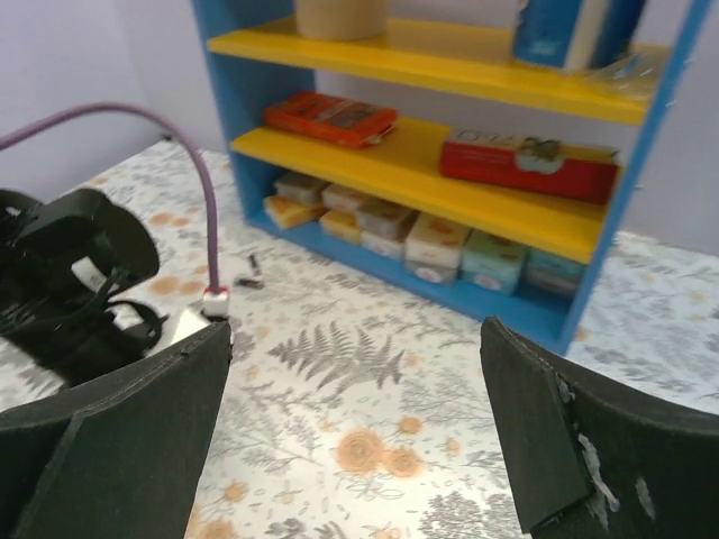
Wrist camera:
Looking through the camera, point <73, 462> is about 6.7 cm away.
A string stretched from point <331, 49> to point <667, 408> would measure 49.0 cm.
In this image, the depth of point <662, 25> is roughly 51.2 cm.
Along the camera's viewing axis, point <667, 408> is 7.8 cm out.
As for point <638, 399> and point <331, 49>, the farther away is point <331, 49>.
